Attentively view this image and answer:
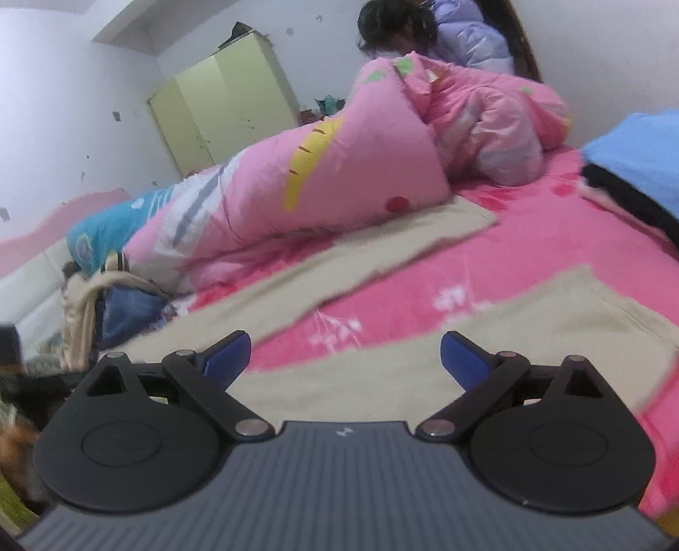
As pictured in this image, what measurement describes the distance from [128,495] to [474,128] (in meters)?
0.60

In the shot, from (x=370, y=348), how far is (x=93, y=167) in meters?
2.12

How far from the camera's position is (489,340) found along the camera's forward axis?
234 mm

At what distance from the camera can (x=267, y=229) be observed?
590 millimetres

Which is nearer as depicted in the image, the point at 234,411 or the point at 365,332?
the point at 234,411

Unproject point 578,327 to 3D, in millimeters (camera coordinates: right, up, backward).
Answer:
(176, -44, -190)

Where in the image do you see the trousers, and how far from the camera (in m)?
(531,322), 0.224 m

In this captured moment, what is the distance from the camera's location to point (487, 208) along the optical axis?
0.47 m

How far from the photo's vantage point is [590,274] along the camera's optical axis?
234 millimetres

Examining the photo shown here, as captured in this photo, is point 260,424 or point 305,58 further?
point 305,58

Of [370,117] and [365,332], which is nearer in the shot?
[365,332]

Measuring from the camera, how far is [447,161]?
1.690 feet

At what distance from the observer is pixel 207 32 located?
2010 millimetres

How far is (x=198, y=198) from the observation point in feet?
2.06

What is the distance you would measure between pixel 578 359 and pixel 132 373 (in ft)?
0.43

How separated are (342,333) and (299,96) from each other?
7.917ft

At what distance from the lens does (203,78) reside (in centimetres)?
188.7

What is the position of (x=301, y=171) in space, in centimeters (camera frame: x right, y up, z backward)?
(-7.0, 15.9, -49.4)
